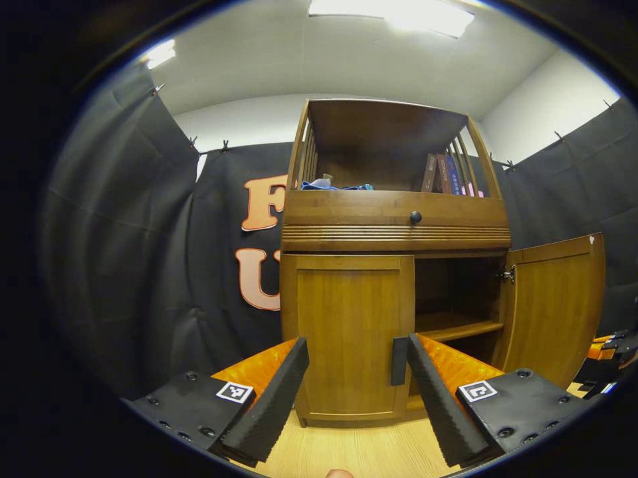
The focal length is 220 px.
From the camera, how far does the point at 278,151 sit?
1151 mm

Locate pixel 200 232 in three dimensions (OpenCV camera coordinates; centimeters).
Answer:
(-61.4, -4.1, 97.2)

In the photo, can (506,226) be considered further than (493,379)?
Yes

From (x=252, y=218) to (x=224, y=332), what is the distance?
66.8 cm

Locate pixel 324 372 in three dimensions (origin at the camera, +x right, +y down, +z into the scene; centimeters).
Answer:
(-0.2, 32.8, 38.0)

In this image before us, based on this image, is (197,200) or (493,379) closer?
(493,379)

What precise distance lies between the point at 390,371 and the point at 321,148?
37.53 inches

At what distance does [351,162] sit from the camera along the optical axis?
2.949 ft

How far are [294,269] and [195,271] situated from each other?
2.451 ft

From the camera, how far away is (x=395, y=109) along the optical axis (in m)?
0.606

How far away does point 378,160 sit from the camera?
0.884m

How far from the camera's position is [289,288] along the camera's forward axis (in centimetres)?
42.2

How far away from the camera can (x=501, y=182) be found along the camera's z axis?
97.7 cm

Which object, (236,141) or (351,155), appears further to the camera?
(236,141)

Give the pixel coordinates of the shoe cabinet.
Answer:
(391, 265)

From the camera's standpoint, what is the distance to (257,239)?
3.182ft

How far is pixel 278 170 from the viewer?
1.083 m

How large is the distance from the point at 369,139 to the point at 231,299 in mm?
1039
